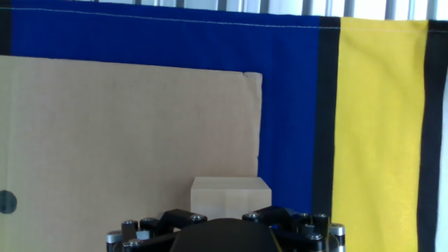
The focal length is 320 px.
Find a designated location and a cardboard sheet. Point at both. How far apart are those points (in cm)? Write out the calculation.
Designated location: at (5, 201), depth ≈ 29.0 cm
Cardboard sheet: at (126, 140), depth ≈ 29.2 cm
Offset across the image ≈ 12.4 cm
Depth offset = 29.2 - 29.0 = 0.2 cm
Total distance = √(offset across the image² + depth offset²) = √(12.4² + 0.2²) = 12.4 cm
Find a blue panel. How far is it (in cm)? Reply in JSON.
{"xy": [290, 120], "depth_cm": 29.7}
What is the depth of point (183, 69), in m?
0.293
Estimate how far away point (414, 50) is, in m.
0.294
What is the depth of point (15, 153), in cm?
29.0
